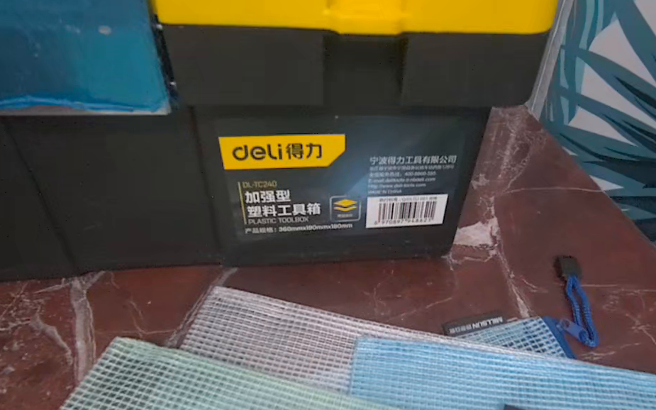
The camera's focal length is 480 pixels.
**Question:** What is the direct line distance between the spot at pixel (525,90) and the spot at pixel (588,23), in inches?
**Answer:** Around 11.3 inches.

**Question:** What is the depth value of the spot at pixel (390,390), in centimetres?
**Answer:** Around 21.1 centimetres.

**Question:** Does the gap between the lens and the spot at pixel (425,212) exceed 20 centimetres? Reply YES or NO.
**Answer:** YES.

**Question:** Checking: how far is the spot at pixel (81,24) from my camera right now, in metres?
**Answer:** Around 0.177 metres.

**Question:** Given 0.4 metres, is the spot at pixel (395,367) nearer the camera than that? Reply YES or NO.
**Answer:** YES.

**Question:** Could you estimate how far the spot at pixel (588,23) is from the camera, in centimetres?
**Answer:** Around 41.8 centimetres.

